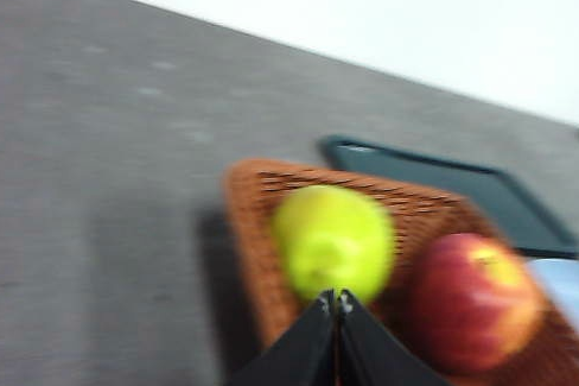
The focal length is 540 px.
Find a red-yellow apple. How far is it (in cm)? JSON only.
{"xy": [473, 301], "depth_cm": 27.9}
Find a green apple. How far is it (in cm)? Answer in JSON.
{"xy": [335, 242], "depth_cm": 26.4}
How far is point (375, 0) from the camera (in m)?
0.81
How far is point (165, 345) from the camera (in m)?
0.27
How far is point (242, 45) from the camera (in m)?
0.71
